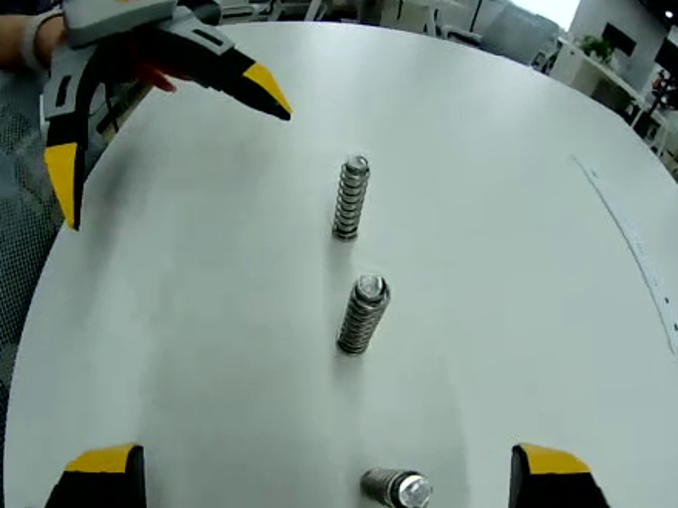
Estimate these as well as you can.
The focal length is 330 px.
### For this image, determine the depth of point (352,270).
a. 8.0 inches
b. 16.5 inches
a. 8.0 inches

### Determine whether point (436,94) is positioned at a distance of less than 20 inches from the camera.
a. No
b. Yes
b. Yes

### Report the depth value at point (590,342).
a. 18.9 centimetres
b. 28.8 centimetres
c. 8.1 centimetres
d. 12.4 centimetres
a. 18.9 centimetres

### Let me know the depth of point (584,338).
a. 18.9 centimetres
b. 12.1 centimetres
a. 18.9 centimetres

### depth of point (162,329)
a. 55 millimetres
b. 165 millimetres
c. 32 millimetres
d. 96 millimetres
b. 165 millimetres

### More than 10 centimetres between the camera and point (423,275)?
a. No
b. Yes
b. Yes

